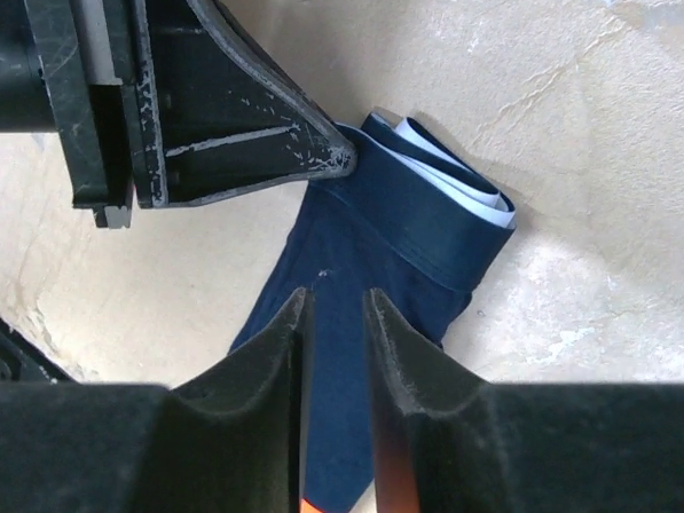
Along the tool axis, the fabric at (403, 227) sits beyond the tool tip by 49 mm.
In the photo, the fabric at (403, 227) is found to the right of the gripper.
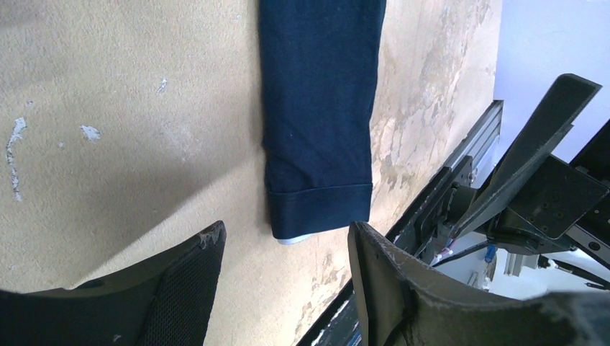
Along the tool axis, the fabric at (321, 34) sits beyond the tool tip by 108 mm.
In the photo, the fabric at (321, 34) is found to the right of the gripper.
